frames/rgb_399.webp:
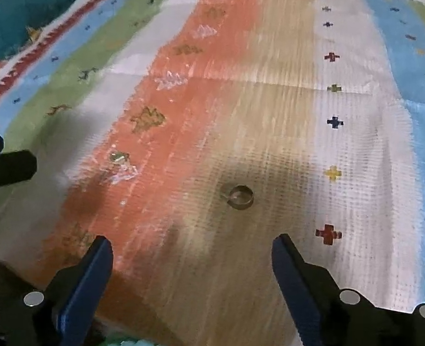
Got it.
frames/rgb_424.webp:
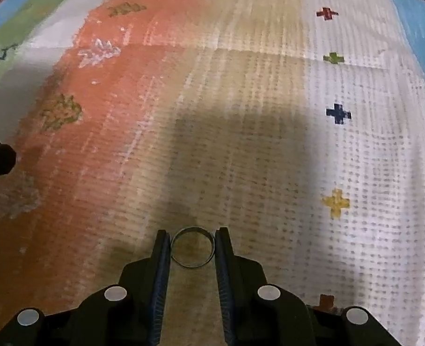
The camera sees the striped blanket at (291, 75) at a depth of 18 cm.
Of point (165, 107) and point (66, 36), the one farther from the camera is point (66, 36).
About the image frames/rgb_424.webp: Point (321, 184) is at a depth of 15 cm.
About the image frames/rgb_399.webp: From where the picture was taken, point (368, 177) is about 22 cm away.
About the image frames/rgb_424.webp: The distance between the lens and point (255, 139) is 16 cm.
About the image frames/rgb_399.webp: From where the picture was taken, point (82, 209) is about 24 cm away.
